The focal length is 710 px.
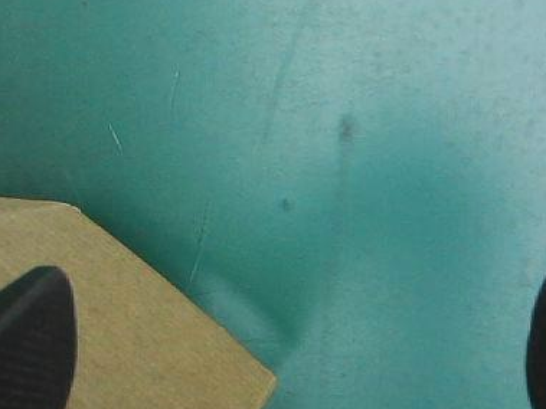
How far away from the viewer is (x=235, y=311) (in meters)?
0.290

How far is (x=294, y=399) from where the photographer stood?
0.949ft

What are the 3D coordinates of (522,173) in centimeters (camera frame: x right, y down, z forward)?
(9.3, -1.2, 26.2)

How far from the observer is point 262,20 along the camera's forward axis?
275mm

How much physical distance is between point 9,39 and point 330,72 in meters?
0.136

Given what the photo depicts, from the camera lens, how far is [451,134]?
266 mm

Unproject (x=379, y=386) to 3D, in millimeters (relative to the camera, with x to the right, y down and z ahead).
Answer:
(41, 70, 282)

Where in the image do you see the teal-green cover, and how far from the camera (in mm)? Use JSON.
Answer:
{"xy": [442, 38], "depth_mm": 263}

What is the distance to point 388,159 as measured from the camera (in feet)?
0.891

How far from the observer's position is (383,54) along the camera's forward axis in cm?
26.7

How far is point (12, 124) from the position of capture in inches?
11.82

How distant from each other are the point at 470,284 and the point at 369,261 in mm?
38

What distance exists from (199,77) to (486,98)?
4.40 inches

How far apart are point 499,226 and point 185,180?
0.404ft

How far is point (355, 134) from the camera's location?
0.895 feet
